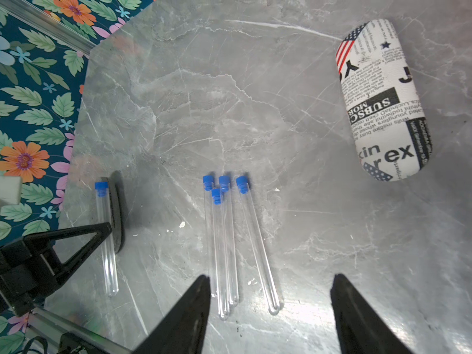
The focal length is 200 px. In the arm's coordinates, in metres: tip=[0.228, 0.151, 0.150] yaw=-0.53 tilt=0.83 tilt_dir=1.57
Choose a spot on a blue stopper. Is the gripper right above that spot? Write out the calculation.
Blue stopper: at (241, 181)
Spot straight below the gripper: (328, 250)
Error right in the image ~ -0.106 m
Error up in the image ~ 0.078 m
Image right, in the arm's axes = (cos(yaw), sin(yaw)) = (cos(-0.53), sin(-0.53)) = (0.863, -0.506)
Image up, in the arm's axes = (-sin(yaw), cos(yaw)) = (0.506, 0.863)
Move = error right * image right + error up * image up = -0.106 * (0.863, -0.506) + 0.078 * (0.506, 0.863) = (-0.052, 0.121) m
Goal = tip + move = (0.228, 0.151) + (-0.052, 0.121) = (0.176, 0.272) m
Length of the move = sqrt((-0.052)**2 + 0.121**2) = 0.132 m
Lined up (within 0.02 m)? 0.132 >= 0.02, so no
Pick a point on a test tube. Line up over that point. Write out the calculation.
Test tube: at (255, 235)
Spot straight below the gripper: (328, 250)
Error right in the image ~ -0.093 m
Error up in the image ~ 0.012 m
Image right, in the arm's axes = (cos(yaw), sin(yaw)) = (cos(-0.53), sin(-0.53)) = (0.863, -0.506)
Image up, in the arm's axes = (-sin(yaw), cos(yaw)) = (0.506, 0.863)
Move = error right * image right + error up * image up = -0.093 * (0.863, -0.506) + 0.012 * (0.506, 0.863) = (-0.074, 0.057) m
Goal = tip + move = (0.228, 0.151) + (-0.074, 0.057) = (0.154, 0.208) m
Length of the move = sqrt((-0.074)**2 + 0.057**2) = 0.093 m
Lined up to begin with (within 0.02 m)? 0.093 >= 0.02, so no
